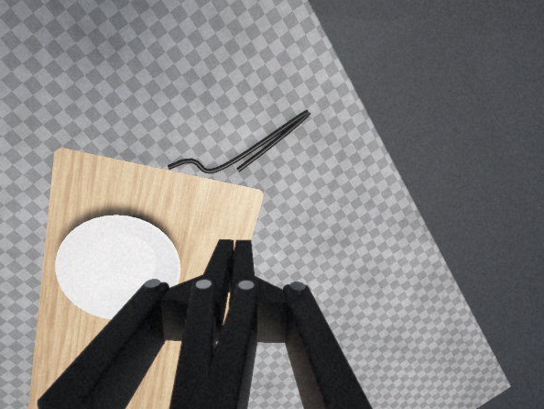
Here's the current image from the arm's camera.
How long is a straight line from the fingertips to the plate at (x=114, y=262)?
33 centimeters in a straight line.
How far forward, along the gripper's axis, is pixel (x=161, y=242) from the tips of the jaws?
Still 24 centimeters.
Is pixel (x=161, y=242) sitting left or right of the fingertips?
It's left for pixel (x=161, y=242).
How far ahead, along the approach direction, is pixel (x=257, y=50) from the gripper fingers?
28 centimeters from the fingertips.
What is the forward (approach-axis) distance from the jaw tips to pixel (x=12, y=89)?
About 23 centimeters, forward only.
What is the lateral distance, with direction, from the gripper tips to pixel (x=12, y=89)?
25 centimeters left, approximately.
